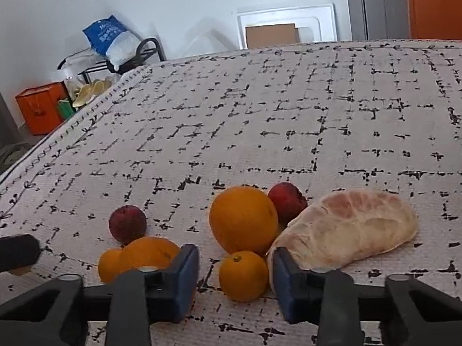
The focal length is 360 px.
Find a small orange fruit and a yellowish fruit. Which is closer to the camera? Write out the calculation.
Small orange fruit: at (244, 276), depth: about 16.7 cm
Yellowish fruit: at (109, 261), depth: about 18.7 cm
Compare the depths: 16.7 < 18.7
Answer: small orange fruit
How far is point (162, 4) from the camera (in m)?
1.739
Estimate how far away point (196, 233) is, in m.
0.221
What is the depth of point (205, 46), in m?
1.632
